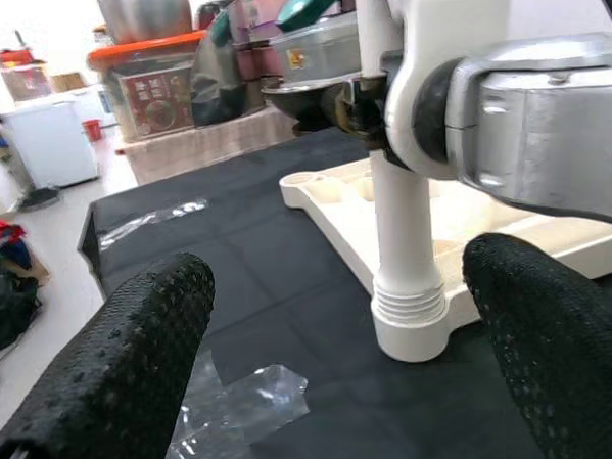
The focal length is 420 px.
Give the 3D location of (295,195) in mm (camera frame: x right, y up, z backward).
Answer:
(-12, 45, -560)

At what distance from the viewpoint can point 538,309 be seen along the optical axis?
73 mm

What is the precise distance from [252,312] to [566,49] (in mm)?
325

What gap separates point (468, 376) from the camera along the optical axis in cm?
27.8

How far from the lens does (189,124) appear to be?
1379mm

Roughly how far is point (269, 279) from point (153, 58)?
43.10 inches

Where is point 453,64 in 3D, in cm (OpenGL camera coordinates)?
(6.0, 6.7, -16.7)

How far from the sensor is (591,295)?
0.07 m

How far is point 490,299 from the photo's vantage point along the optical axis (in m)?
0.09

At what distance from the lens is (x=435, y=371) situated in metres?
0.29

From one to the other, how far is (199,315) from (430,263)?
211 mm

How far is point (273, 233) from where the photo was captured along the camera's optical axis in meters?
0.53

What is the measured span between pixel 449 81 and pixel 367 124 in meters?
0.06

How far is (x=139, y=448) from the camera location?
0.06 m

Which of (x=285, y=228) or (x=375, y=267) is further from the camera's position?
(x=285, y=228)

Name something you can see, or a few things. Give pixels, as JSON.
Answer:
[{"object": "clear plastic bag", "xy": [238, 399]}]

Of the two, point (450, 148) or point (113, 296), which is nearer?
point (113, 296)

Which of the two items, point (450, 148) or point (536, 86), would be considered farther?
point (450, 148)
